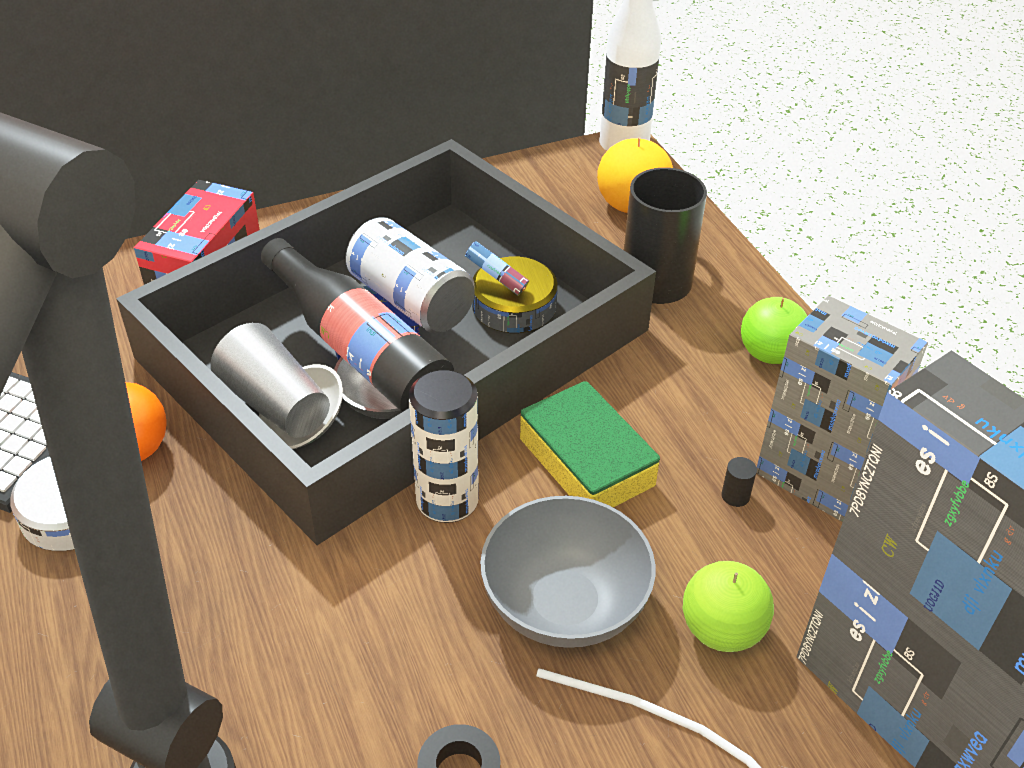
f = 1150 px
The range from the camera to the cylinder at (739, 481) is 0.96 m.
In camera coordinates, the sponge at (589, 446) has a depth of 0.98 m.
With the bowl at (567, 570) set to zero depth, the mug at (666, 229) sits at 0.18 m.
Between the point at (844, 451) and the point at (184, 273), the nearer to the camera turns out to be the point at (844, 451).
